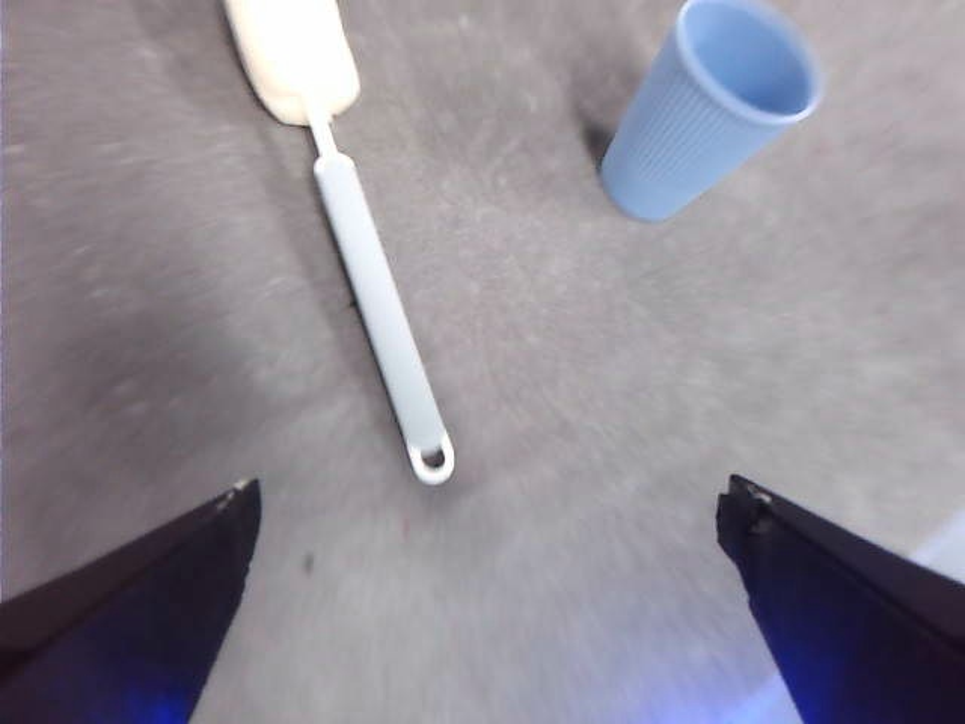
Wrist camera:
If I poke the right side of the cup, as seen in the image, does it move closer to the grey handle?
Yes.
Dragging a cursor across the photo from the left edge to the right edge, which would it pass first, the grey handle or the cup?
The grey handle.
